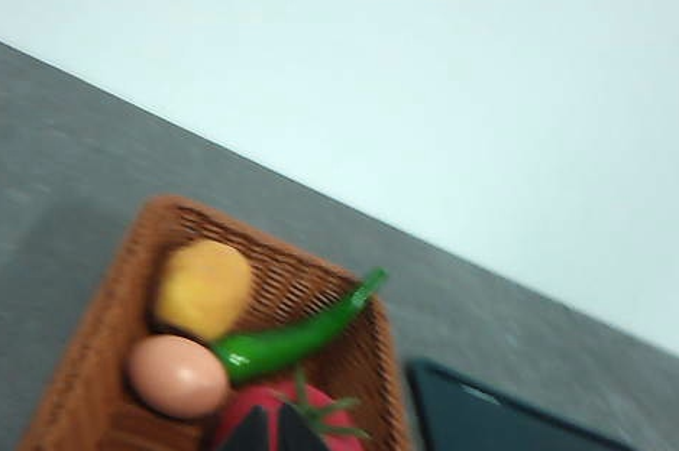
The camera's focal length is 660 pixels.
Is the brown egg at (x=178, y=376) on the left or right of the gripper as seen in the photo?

Left.

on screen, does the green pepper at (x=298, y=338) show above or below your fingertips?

Above.

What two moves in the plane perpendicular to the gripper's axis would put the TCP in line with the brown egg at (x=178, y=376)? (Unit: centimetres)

5.2 centimetres to the left, 11.1 centimetres down.

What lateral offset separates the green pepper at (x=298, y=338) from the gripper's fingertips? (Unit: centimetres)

1.7 centimetres to the right.

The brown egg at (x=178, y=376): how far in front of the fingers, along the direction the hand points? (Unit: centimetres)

Approx. 21.0 centimetres.

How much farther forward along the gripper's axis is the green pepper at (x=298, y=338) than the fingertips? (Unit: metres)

Approx. 0.298 metres.

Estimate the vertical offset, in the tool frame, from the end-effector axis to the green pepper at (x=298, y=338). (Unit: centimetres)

13.2 centimetres down.

